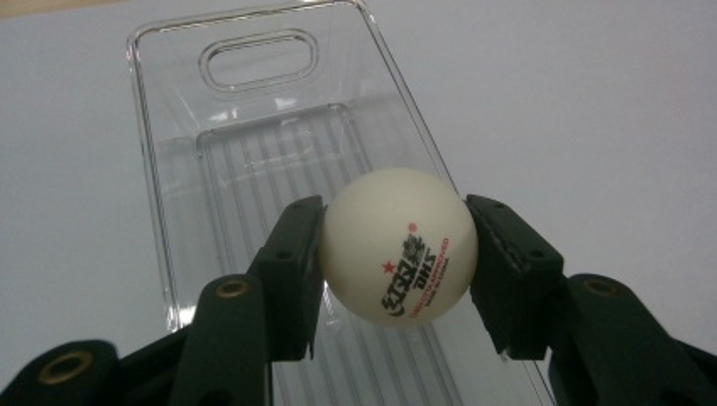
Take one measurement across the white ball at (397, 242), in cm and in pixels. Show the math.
Actual size ~ 3.3 cm
Edge pixels: (390, 323), (405, 170)
Size in pixels = sqrt((405 - 390)**2 + (323 - 170)**2) = 154 px
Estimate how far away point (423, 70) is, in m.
0.244
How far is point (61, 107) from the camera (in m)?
0.214
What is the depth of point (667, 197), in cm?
22.5
